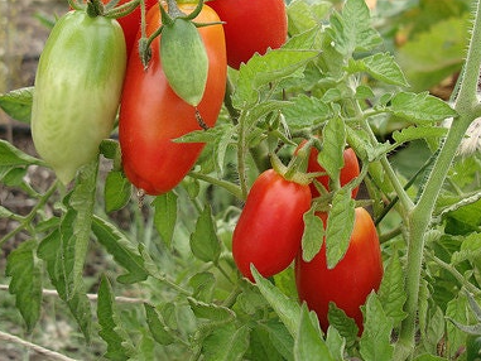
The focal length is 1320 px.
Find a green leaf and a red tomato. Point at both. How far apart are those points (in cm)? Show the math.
Green leaf: pixel (81, 222), depth ≈ 58.3 cm
Red tomato: pixel (167, 110), depth ≈ 54.3 cm
Gap in the image plane ≈ 6.3 cm
Depth gap = 58.3 - 54.3 = 4.0 cm
Straight-line distance = sqrt(gap in the image plane^2 + depth gap^2) = sqrt(6.3^2 + 4.0^2) = 7.5 cm
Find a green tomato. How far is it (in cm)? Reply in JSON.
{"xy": [77, 91], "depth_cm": 53.5}
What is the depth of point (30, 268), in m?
0.68
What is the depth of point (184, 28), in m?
0.52
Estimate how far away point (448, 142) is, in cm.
59.3
